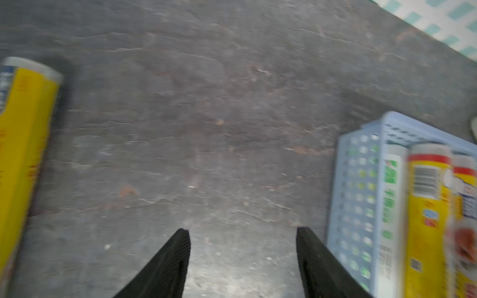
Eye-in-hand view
Q1. How far left or right, up or down, and forward or back must the fingertips move to reach the light-blue basket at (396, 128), in m? Reply in plain English.
A1. Looks like 0.207 metres right, 0.007 metres up and 0.143 metres forward.

